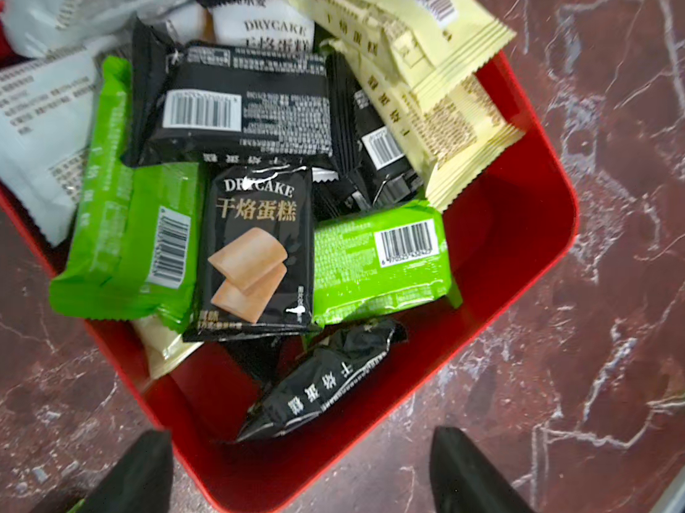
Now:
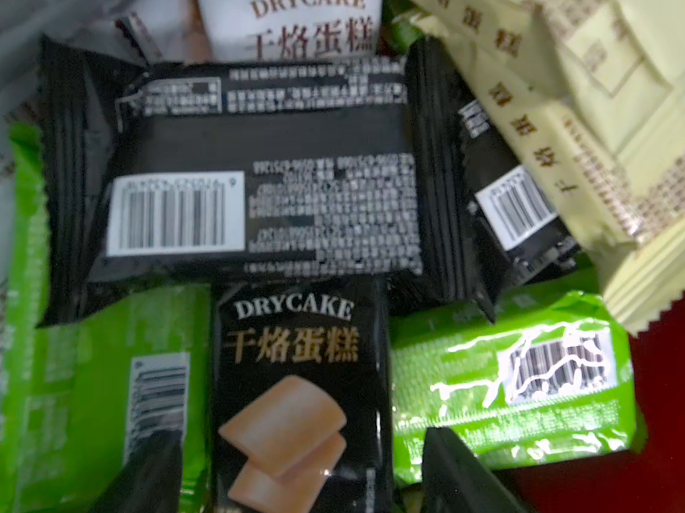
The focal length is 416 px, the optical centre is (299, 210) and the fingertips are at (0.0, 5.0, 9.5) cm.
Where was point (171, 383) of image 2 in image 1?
[179, 231]
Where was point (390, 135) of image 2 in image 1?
[317, 88]
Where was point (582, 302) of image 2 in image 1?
[418, 205]
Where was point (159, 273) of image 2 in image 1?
[191, 141]
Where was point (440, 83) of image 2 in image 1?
[344, 75]
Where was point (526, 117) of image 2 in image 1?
[385, 94]
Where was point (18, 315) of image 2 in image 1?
[101, 159]
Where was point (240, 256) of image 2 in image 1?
[238, 134]
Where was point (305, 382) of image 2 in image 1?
[263, 232]
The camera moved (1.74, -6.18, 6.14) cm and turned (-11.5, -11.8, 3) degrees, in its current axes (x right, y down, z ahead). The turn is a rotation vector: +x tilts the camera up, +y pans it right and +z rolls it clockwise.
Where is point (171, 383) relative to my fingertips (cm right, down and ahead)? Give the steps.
Same point in image 1: (179, 231)
Lens distortion: small
Without the rotation = (179, 231) rotated by (11.5, 11.8, -3) degrees = (266, 151)
Disparity in y = 151 - 383 = -232 px
Pixels from centre = 151 - 210 = -59 px
Depth = (focal length * move down - pixels from centre * move ahead) / disparity = (416 * (-6.18) - (-59) * 6.14) / (-232) = (-2570.88 - (-362.26)) / (-232) = -2208.62 / (-232) = 9.5 cm
Right of the camera: about -2.9 cm
Down from the camera: about 3.7 cm
From the fingertips = (right, down, depth) - fingertips = (-2.9, 3.7, 9.5) - (0.0, 5.0, 9.5) = (-2.9, -1.3, 0.0) cm
Between the fingers? maybe
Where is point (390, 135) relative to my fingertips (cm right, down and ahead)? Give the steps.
Same point in image 1: (317, 88)
Lens distortion: small
Without the rotation = (317, 88) rotated by (11.5, 11.8, -3) degrees = (401, -19)
Disparity in y = -19 - 135 = -154 px
Pixels from centre = -19 - 210 = -229 px
Depth = (focal length * move down - pixels from centre * move ahead) / disparity = (416 * (-6.18) - (-229) * 6.14) / (-154) = (-2570.88 - (-1406.06)) / (-154) = -1164.82 / (-154) = 7.6 cm
Right of the camera = (x - centre x) * depth / focal length = (390 - 299) * 7.6 / 416 = 1.7 cm
Down from the camera = (y - centre y) * depth / focal length = (135 - 210) * 7.6 / 416 = -1.4 cm
From the fingertips = (right, down, depth) - fingertips = (1.7, -1.4, 7.6) - (0.0, 5.0, 9.5) = (1.7, -6.4, -1.9) cm
Between the fingers? no
